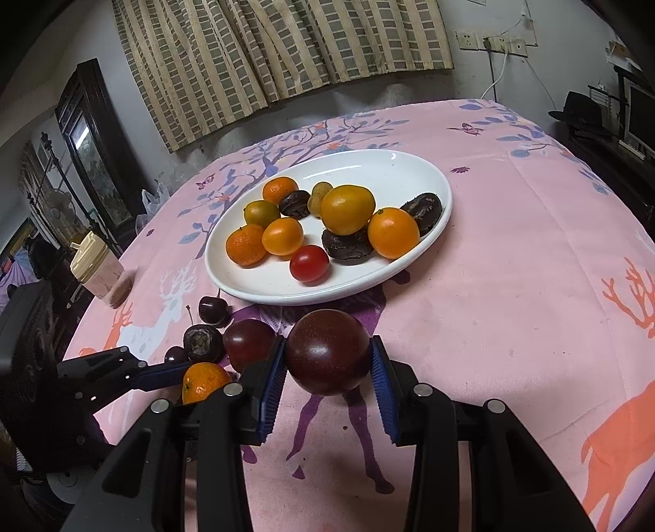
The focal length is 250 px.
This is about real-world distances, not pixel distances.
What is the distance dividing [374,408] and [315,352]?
0.064 m

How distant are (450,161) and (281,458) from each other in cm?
36.5

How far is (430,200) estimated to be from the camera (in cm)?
18.3

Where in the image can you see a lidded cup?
(98,272)

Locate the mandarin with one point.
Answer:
(202, 383)

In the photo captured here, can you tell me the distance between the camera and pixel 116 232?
4.568ft

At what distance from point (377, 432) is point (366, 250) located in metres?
0.131

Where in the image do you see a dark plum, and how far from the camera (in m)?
(329, 352), 0.099 m

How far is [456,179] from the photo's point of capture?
9.80 inches

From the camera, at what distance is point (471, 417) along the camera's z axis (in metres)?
0.067

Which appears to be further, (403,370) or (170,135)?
(170,135)

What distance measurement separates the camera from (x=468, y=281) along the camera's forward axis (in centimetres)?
16.4

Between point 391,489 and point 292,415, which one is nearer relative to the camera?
point 391,489

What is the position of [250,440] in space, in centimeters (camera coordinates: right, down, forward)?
(-2.4, 5.0, 6.3)

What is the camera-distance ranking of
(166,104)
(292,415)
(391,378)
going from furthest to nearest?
(166,104), (292,415), (391,378)

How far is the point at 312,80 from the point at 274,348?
102.0cm

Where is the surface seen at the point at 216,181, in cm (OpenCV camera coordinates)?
(-26.7, -23.2, 52.5)

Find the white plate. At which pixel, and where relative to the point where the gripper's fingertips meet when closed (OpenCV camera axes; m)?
(409, 172), offset (0.091, -0.160, 0.134)

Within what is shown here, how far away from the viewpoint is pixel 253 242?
0.227m

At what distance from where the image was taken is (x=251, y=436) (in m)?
0.063

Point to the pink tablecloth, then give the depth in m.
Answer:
(511, 295), 0.143 m

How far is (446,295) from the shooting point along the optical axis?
0.538ft
